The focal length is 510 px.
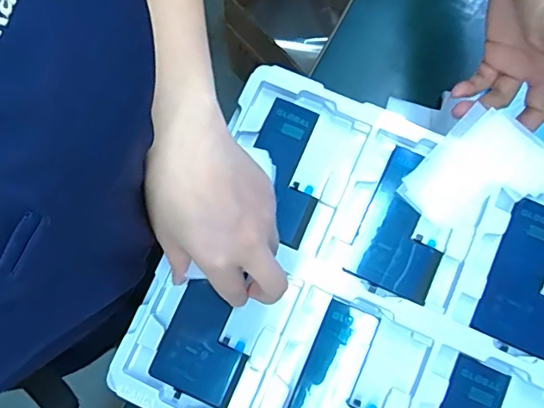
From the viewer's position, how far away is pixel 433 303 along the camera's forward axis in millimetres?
380

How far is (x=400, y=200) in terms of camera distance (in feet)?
1.297

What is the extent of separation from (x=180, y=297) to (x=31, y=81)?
0.239 metres

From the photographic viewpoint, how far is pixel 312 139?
1.342 feet

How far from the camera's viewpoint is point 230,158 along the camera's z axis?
0.322 metres

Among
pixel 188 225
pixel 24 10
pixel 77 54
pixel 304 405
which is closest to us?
pixel 24 10

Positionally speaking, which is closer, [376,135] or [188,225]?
[188,225]

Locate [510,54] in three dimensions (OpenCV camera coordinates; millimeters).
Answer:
(194, -122, 420)

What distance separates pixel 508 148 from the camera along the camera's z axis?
392 millimetres

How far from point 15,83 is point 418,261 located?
1.008 ft

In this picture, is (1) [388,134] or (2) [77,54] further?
(1) [388,134]

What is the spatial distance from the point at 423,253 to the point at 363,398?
0.116m

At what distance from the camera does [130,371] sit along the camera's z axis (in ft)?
1.232

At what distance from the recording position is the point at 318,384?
0.371m

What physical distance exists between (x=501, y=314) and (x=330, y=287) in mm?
125

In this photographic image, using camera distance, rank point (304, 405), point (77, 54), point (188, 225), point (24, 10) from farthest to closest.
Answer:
point (304, 405) > point (188, 225) > point (77, 54) > point (24, 10)

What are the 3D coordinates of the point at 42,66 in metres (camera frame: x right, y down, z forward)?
(-0.082, -0.049, 0.180)

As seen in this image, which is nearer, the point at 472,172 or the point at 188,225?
the point at 188,225

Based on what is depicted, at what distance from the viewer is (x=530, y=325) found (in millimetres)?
375

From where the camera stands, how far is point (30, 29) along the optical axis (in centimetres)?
17.2

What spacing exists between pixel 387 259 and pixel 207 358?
0.155 metres

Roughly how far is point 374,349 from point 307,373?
0.169 feet

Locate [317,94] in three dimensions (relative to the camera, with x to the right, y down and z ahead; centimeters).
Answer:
(3.6, -8.9, 41.1)
